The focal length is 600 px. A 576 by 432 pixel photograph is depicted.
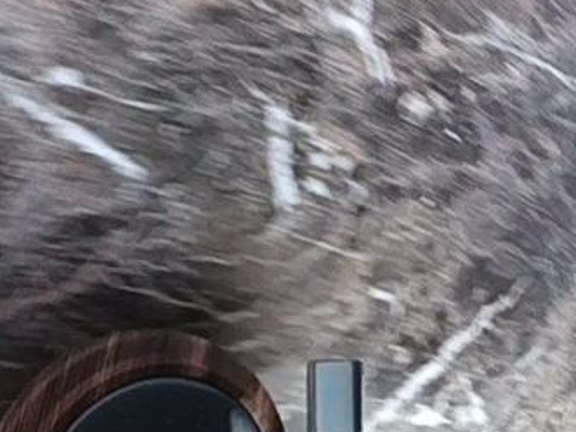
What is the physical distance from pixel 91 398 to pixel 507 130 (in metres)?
0.230

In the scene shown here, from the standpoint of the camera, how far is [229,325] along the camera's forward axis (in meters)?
0.198

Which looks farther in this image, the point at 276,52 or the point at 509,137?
the point at 509,137

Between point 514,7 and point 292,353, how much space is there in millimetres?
219

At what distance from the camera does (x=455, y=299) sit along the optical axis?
24.5 centimetres

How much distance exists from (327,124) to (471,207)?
0.257 feet

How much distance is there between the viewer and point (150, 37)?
19.9 cm

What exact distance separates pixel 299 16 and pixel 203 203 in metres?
0.087

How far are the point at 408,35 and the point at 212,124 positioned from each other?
0.104m

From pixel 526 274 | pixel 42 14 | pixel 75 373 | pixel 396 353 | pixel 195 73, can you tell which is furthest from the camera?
pixel 526 274

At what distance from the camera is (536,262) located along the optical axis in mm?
272

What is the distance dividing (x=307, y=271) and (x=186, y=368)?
0.085 m

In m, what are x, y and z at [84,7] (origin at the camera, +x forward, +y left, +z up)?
(0.190, 0.070, 0.072)

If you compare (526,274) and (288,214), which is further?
(526,274)

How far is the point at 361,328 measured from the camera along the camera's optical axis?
0.221 metres

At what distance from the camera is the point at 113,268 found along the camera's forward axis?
18.3 cm

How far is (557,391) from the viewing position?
10.63 inches

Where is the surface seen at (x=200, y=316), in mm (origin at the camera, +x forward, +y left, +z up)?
(194, 29, -33)

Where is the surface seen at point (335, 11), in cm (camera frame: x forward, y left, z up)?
(23.7, -1.9, 8.5)

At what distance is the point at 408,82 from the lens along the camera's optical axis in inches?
9.82

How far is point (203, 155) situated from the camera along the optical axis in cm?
20.2

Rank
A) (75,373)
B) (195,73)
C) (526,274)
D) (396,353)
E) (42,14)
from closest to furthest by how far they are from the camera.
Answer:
(75,373), (42,14), (195,73), (396,353), (526,274)

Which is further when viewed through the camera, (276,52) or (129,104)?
(276,52)
